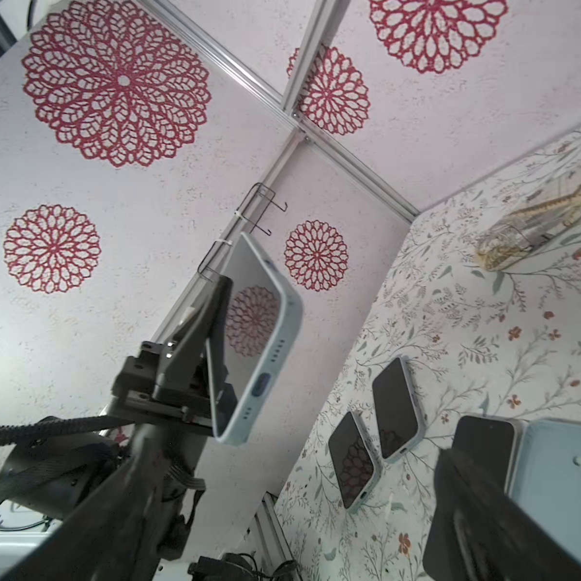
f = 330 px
With the camera turning leftward, would whatever is at the centre of the current view leave the shot later or earlier than the phone located at (398, 414)?
=> later
If this image were split down the middle into two tiles, which tile would hold the phone located at (398, 414), right or left?
=> right
Suppose the robot wants the light blue case located at (573, 461) dead centre in its view. Should it rotate the camera right or left?
=> right
